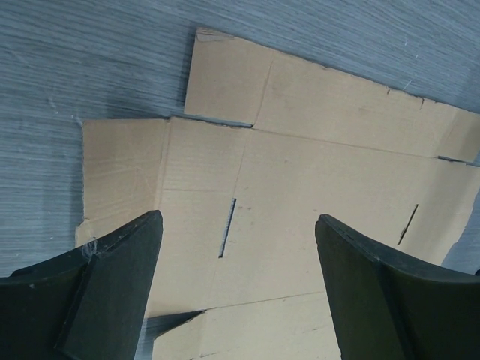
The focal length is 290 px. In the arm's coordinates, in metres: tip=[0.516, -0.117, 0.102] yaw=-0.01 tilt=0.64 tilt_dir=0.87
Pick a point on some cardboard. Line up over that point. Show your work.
Cardboard: pixel (244, 82)
Spot straight below the gripper: (189, 163)
Offset right in the image ≈ 0.043 m
Offset up in the image ≈ 0.057 m
Image right, in the arm's axes = (cos(yaw), sin(yaw)) = (cos(-0.01), sin(-0.01)) = (1.000, -0.010)
Image up, in the arm's axes = (-sin(yaw), cos(yaw)) = (0.010, 1.000)
Move = offset right × image right + offset up × image up = 0.043 × (1.000, -0.010) + 0.057 × (0.010, 1.000) = (0.044, 0.057) m
Goal = tip + move = (0.516, -0.117) + (0.044, 0.057) = (0.560, -0.060) m
Length of the move = √(0.044² + 0.057²) = 0.072 m
Lined up before the move (within 0.02 m)? 0.072 ≥ 0.02, so no
